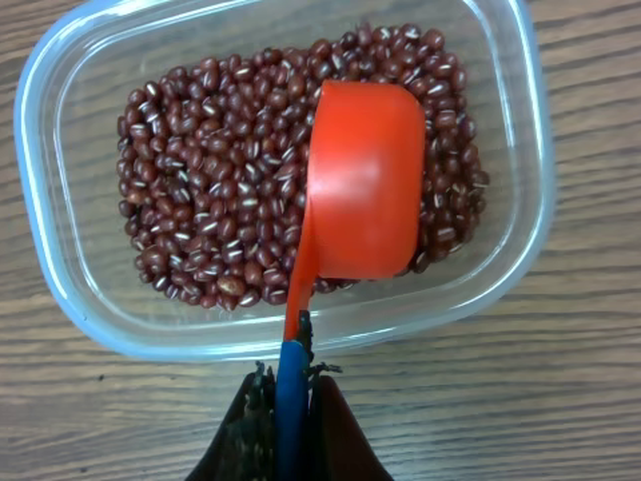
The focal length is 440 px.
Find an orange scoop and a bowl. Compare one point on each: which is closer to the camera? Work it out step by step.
Orange scoop: pixel (367, 144), depth: about 10.8 cm
Bowl: pixel (187, 336), depth: about 13.9 cm
Depths: 10.8 < 13.9
Closer: orange scoop
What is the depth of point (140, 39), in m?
0.205
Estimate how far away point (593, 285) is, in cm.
18.8
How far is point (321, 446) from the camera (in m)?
0.064
